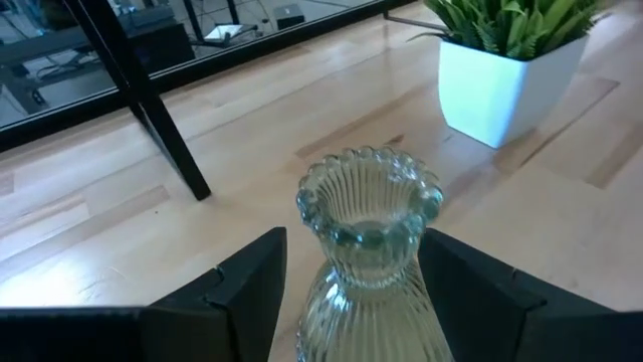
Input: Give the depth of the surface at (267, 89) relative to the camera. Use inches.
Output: 13.6 inches
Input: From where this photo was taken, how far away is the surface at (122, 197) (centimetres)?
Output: 23.2 centimetres
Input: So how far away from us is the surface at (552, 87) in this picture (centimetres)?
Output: 21.7 centimetres
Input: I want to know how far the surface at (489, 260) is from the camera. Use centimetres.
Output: 7.9 centimetres
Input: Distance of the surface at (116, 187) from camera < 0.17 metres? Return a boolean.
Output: false
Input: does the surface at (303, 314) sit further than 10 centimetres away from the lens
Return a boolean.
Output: true
